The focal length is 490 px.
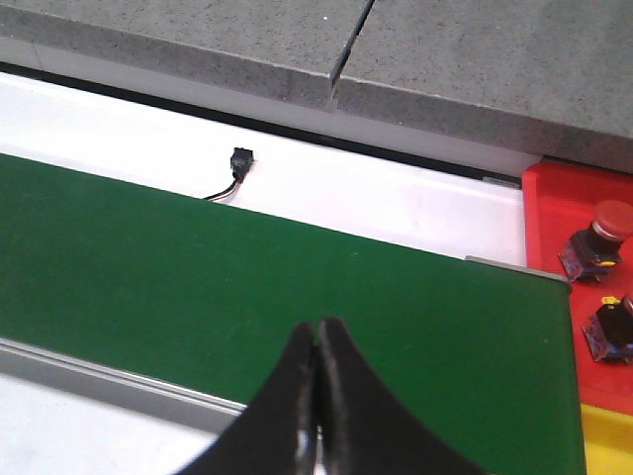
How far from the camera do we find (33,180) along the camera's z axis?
1.302 feet

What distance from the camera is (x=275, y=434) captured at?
0.07 metres

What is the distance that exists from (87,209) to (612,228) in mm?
417

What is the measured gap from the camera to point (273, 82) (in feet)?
1.62

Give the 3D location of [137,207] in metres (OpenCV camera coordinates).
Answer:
(-0.138, -0.015, 0.384)

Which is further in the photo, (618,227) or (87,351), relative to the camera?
(618,227)

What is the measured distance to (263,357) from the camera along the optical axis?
311 mm

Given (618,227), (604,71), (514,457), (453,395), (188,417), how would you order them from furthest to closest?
(604,71) → (618,227) → (188,417) → (453,395) → (514,457)

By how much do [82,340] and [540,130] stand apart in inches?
16.51

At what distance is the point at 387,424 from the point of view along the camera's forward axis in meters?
0.07

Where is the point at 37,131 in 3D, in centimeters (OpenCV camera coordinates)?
(-30.3, -10.4, 53.8)

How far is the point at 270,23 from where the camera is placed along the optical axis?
0.53 m

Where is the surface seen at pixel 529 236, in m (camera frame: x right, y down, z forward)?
(0.196, 0.009, 0.444)

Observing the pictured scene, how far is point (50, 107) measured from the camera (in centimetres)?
56.6

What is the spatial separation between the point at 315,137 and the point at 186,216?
0.723ft

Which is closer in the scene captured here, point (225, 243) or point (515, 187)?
point (225, 243)

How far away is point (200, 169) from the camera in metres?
0.51

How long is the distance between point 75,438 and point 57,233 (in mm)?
146

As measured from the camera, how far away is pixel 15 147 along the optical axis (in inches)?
20.42

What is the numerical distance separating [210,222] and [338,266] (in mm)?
106

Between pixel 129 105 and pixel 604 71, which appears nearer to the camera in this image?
pixel 604 71

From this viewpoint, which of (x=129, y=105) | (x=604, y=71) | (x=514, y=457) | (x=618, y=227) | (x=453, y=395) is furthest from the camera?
(x=129, y=105)

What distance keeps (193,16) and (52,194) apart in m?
0.26
